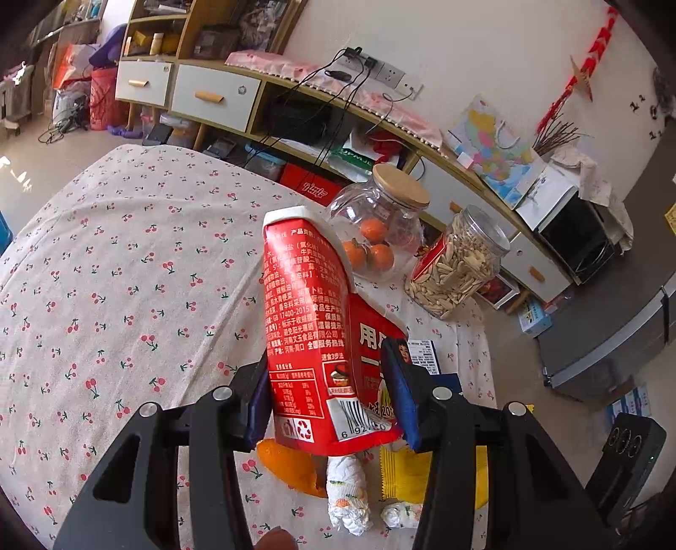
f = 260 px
1. how about the twisted tissue at (349, 493), is it farther than 10 cm from the camera
Yes
2. Quick one: depth of the low cabinet at (211, 95)?
65.1 cm.
3. How big is the depth gap between the orange peel at (292, 468) and the red noodle packet at (309, 339)?
Looks like 8.1 cm.
4. How much larger is the depth of the spot at (203, 290) than that of the yellow wrapper at (406, 474)?
Around 6.3 cm deeper.
